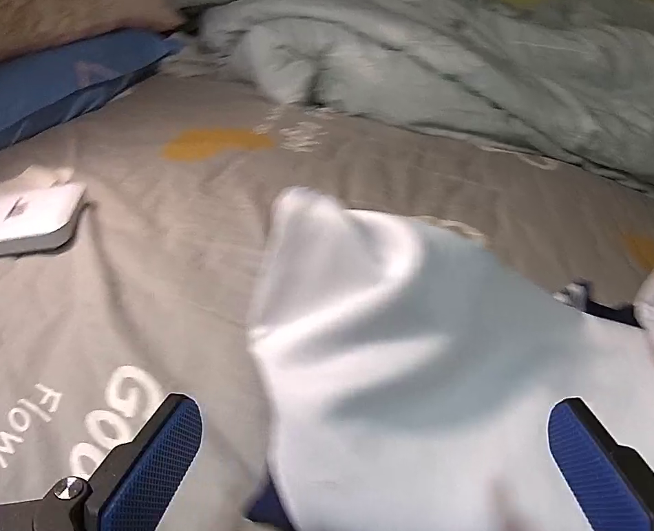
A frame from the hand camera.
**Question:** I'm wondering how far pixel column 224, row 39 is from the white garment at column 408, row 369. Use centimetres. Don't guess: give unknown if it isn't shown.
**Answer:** about 68.4 centimetres

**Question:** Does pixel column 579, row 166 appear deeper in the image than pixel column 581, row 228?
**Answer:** yes

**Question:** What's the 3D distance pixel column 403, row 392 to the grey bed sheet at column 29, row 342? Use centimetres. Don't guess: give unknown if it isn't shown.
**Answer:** about 22.2 centimetres

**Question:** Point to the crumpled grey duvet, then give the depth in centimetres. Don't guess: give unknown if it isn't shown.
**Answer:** column 477, row 73, 54.2 centimetres

